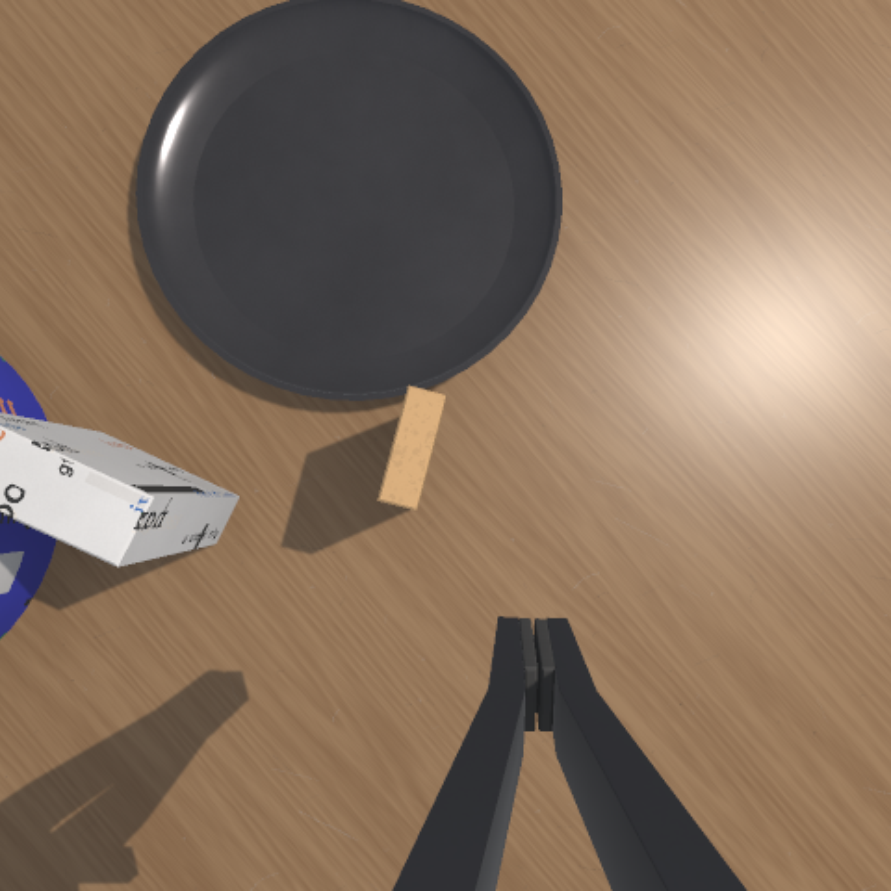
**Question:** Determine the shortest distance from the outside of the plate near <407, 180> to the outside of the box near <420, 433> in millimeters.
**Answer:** 6

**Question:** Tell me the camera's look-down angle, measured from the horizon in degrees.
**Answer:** 85

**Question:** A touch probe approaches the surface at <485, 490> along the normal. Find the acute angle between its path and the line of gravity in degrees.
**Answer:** 0

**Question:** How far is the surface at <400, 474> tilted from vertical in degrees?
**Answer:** 90

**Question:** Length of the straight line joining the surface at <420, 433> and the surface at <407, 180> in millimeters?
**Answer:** 139

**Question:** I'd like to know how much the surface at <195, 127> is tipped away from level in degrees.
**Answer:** 21

